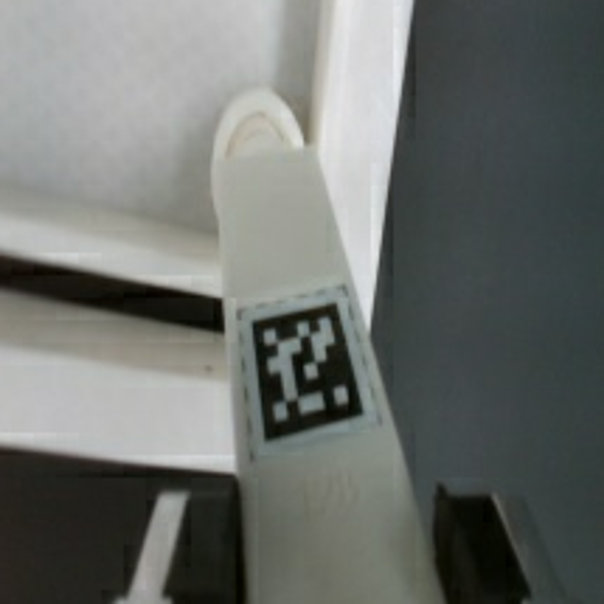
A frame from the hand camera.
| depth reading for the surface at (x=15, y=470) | 18.5 centimetres |
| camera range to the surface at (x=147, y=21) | 16.3 centimetres |
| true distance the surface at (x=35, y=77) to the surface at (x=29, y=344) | 5.4 centimetres |
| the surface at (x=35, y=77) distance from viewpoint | 16.1 centimetres |
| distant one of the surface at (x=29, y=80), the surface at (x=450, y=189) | The surface at (x=450, y=189) |
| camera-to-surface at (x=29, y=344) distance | 15.4 centimetres |
